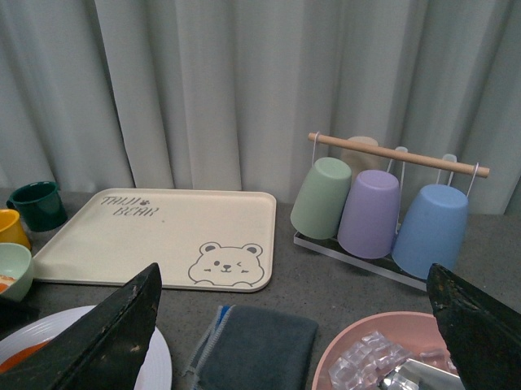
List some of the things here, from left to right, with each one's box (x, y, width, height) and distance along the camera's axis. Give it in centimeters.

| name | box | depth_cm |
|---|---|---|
| white plate | [0, 306, 172, 84] | 34.7 |
| yellow mug | [0, 209, 31, 41] | 51.2 |
| dark green mug | [7, 181, 61, 51] | 57.3 |
| beige bear tray | [34, 188, 242, 104] | 56.5 |
| dark gray cloth | [187, 306, 130, 84] | 37.0 |
| green cup | [291, 158, 61, 82] | 46.5 |
| cup drying rack | [294, 132, 196, 159] | 48.1 |
| purple cup | [337, 170, 64, 89] | 42.4 |
| blue cup | [392, 184, 76, 96] | 38.1 |

